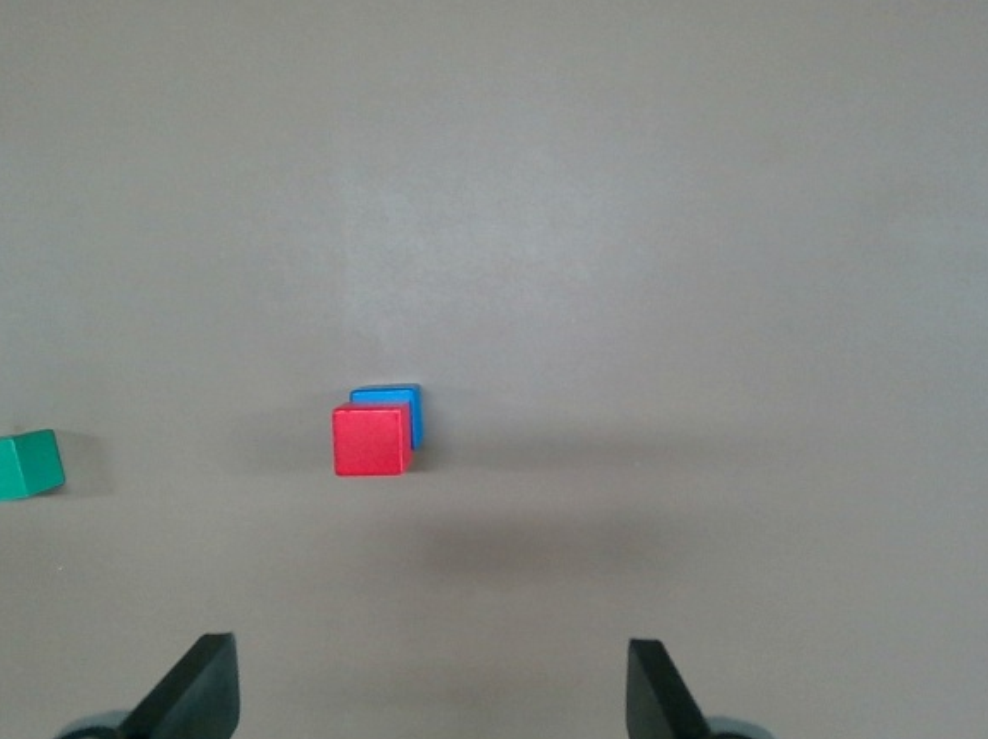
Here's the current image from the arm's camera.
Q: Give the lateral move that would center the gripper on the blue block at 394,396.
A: 5.4 centimeters left
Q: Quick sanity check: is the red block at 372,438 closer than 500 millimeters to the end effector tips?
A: yes
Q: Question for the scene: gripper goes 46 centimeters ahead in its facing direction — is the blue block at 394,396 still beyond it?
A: no
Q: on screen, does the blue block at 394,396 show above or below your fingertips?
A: above
